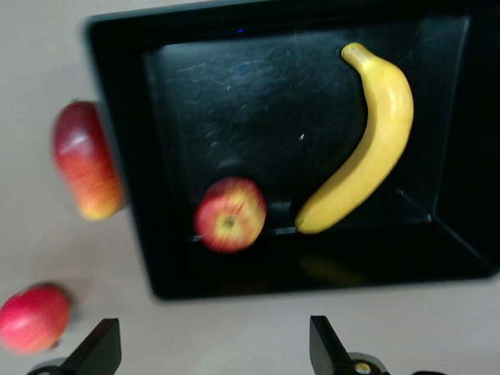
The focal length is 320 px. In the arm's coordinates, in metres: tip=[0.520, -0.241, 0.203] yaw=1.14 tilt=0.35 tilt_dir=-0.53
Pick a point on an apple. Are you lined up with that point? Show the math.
Apple: at (230, 216)
Going straight down, the gripper lands at: (230, 201)
Error right in the picture ≈ 0.000 m
Error up in the picture ≈ -0.013 m
Picture right, in the arm's axes = (cos(yaw), sin(yaw)) = (cos(1.14), sin(1.14)) = (0.418, 0.909)
Picture up, in the arm's axes = (-sin(yaw), cos(yaw)) = (-0.909, 0.418)
Move = error right * picture right + error up * picture up = 0.000 * (0.418, 0.909) + (-0.013) * (-0.909, 0.418) = (0.012, -0.005) m
New position = tip + move = (0.520, -0.241) + (0.012, -0.005) = (0.532, -0.246) m
Distance to move = sqrt(0.012^2 + (-0.005)^2) = 0.013 m
Lined up (within 0.02 m)? 0.013 < 0.02, so yes
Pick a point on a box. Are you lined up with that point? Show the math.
Box: at (216, 90)
Going straight down, the gripper lands at: (230, 201)
Error right in the picture ≈ -0.014 m
Error up in the picture ≈ 0.092 m
Picture right, in the arm's axes = (cos(yaw), sin(yaw)) = (cos(1.14), sin(1.14)) = (0.418, 0.909)
Picture up, in the arm's axes = (-sin(yaw), cos(yaw)) = (-0.909, 0.418)
Move = error right * picture right + error up * picture up = -0.014 * (0.418, 0.909) + 0.092 * (-0.909, 0.418) = (-0.089, 0.026) m
New position = tip + move = (0.520, -0.241) + (-0.089, 0.026) = (0.431, -0.215) m
Distance to move = sqrt((-0.089)^2 + 0.026^2) = 0.093 m
Lined up (within 0.02 m)? 0.093 >= 0.02, so no
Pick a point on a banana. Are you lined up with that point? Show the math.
Banana: at (371, 161)
Going straight down, the gripper lands at: (230, 201)
Error right in the picture ≈ 0.133 m
Error up in the picture ≈ 0.031 m
Picture right, in the arm's axes = (cos(yaw), sin(yaw)) = (cos(1.14), sin(1.14)) = (0.418, 0.909)
Picture up, in the arm's axes = (-sin(yaw), cos(yaw)) = (-0.909, 0.418)
Move = error right * picture right + error up * picture up = 0.133 * (0.418, 0.909) + 0.031 * (-0.909, 0.418) = (0.027, 0.134) m
New position = tip + move = (0.520, -0.241) + (0.027, 0.134) = (0.547, -0.107) m
Distance to move = sqrt(0.027^2 + 0.134^2) = 0.137 m
Lined up (within 0.02 m)? 0.137 >= 0.02, so no
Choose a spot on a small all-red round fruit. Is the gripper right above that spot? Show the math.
Small all-red round fruit: at (31, 323)
Going straight down, the gripper lands at: (230, 201)
Error right in the picture ≈ -0.241 m
Error up in the picture ≈ -0.156 m
Picture right, in the arm's axes = (cos(yaw), sin(yaw)) = (cos(1.14), sin(1.14)) = (0.418, 0.909)
Picture up, in the arm's axes = (-sin(yaw), cos(yaw)) = (-0.909, 0.418)
Move = error right * picture right + error up * picture up = -0.241 * (0.418, 0.909) + (-0.156) * (-0.909, 0.418) = (0.041, -0.284) m
New position = tip + move = (0.520, -0.241) + (0.041, -0.284) = (0.561, -0.525) m
Distance to move = sqrt(0.041^2 + (-0.284)^2) = 0.287 m
Lined up (within 0.02 m)? 0.287 >= 0.02, so no
